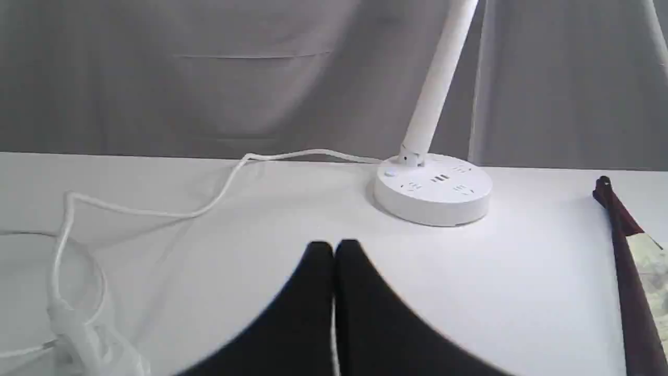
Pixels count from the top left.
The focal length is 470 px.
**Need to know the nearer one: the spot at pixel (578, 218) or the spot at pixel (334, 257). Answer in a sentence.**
Out of the spot at pixel (578, 218) and the spot at pixel (334, 257), closest to the camera is the spot at pixel (334, 257).

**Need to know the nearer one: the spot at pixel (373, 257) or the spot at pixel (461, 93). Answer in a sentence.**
Out of the spot at pixel (373, 257) and the spot at pixel (461, 93), closest to the camera is the spot at pixel (373, 257).

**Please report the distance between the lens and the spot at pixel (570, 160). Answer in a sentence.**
In this image, the depth of the spot at pixel (570, 160) is roughly 1.48 m.

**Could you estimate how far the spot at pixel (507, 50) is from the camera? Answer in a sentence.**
From the look of it, the spot at pixel (507, 50) is 1.37 m from the camera.

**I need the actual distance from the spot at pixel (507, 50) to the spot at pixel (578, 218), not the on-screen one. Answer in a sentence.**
The segment joining the spot at pixel (507, 50) and the spot at pixel (578, 218) has a length of 0.92 m.

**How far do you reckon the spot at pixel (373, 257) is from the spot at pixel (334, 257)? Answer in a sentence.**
The real-world distance between the spot at pixel (373, 257) and the spot at pixel (334, 257) is approximately 0.39 m.

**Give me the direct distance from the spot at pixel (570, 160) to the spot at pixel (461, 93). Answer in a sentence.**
The 3D distance between the spot at pixel (570, 160) and the spot at pixel (461, 93) comes to 0.41 m.

